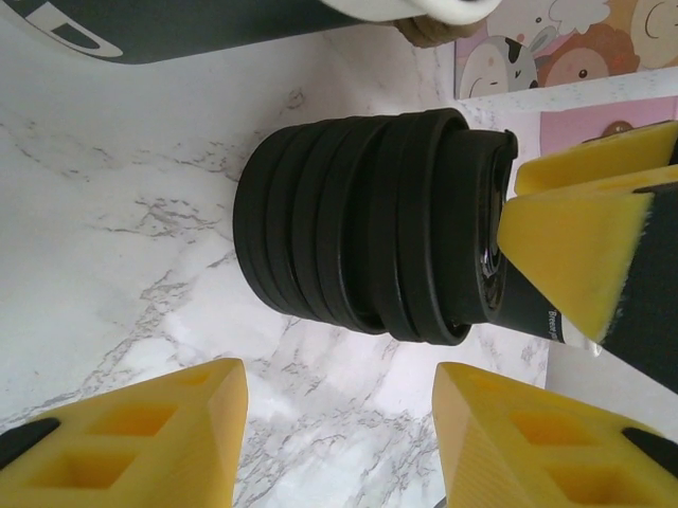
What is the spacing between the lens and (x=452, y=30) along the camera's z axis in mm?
167

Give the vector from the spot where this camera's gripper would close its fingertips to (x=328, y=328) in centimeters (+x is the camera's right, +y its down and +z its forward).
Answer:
(-0.6, 1.0, 12.3)

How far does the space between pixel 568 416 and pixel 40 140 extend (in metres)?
0.139

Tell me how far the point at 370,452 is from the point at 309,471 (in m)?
0.059

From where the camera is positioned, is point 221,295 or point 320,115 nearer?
point 221,295

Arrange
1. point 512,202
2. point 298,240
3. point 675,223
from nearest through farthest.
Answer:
point 675,223, point 512,202, point 298,240

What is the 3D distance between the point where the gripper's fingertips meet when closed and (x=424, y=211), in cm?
5.6

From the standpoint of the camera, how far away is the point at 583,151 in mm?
177

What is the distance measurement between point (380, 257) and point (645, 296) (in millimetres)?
67

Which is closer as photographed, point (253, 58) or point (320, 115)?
point (253, 58)

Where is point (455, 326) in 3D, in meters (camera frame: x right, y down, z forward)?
(0.042, 0.026, 0.147)

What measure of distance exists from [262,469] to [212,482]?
0.130 metres

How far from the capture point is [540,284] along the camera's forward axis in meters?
0.105

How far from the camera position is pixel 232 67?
15.8cm

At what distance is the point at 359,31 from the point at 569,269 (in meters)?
0.178

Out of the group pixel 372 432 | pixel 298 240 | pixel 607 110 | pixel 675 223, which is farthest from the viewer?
pixel 607 110

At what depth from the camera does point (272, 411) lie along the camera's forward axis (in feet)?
0.626

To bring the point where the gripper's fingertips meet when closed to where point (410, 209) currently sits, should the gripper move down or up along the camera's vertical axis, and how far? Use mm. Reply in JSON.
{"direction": "up", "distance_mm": 43}

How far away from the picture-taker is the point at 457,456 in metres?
0.077

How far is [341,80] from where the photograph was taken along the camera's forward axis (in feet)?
0.690

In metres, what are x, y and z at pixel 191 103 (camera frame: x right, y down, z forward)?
(-0.052, -0.053, 0.146)

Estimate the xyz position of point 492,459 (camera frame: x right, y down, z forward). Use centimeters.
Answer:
(2.3, 3.1, 6.1)

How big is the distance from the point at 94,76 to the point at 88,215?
0.134 ft

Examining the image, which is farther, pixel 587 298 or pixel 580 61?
pixel 580 61

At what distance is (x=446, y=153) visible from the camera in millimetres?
132

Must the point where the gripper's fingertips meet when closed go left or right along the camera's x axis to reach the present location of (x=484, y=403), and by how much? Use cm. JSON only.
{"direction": "right", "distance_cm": 2.4}

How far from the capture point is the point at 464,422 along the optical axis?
74 millimetres
